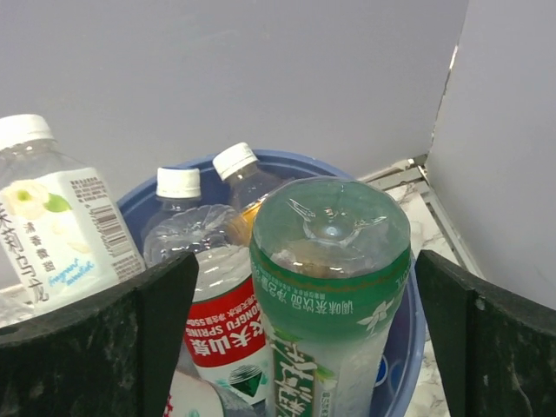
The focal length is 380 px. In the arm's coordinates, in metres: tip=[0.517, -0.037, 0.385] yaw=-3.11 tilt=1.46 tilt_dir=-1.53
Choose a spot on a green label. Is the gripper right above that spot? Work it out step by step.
Green label: pixel (320, 308)
Going straight down, the gripper lands at: (304, 257)
Offset right in the picture ≈ 0.007 m
Offset up in the picture ≈ -0.024 m
Picture right, in the arm's axes = (cos(yaw), sin(yaw)) = (cos(-3.11), sin(-3.11)) = (-1.000, -0.032)
Picture up, in the arm's axes = (-sin(yaw), cos(yaw)) = (0.032, -1.000)
Move = offset right × picture right + offset up × picture up = 0.007 × (-1.000, -0.032) + (-0.024) × (0.032, -1.000) = (-0.008, 0.024) m
Goal = tip + move = (0.517, -0.037) + (-0.008, 0.024) = (0.509, -0.013) m
Length of the move = √((-0.008)² + 0.024²) = 0.025 m
Lined up (within 0.02 m)? 0.025 ≥ 0.02, so no
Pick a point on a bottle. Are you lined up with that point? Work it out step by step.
Bottle: pixel (54, 215)
Going straight down, the gripper lands at: (304, 257)
Offset right in the picture ≈ -0.143 m
Offset up in the picture ≈ 0.046 m
Picture right, in the arm's axes = (cos(yaw), sin(yaw)) = (cos(-3.11), sin(-3.11)) = (-1.000, -0.032)
Picture up, in the arm's axes = (-sin(yaw), cos(yaw)) = (0.032, -1.000)
Move = offset right × picture right + offset up × picture up = -0.143 × (-1.000, -0.032) + 0.046 × (0.032, -1.000) = (0.144, -0.041) m
Goal = tip + move = (0.517, -0.037) + (0.144, -0.041) = (0.661, -0.078) m
Length of the move = √(0.144² + (-0.041)²) = 0.150 m
Lined up (within 0.02 m)? 0.150 ≥ 0.02, so no
